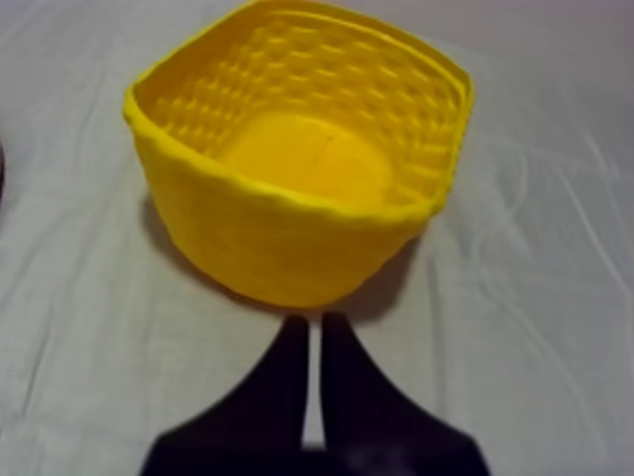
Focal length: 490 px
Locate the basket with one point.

(300, 166)

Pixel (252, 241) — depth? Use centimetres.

The depth is 24.0 centimeters.

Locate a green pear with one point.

I can't tell, because I don't see any green pear.

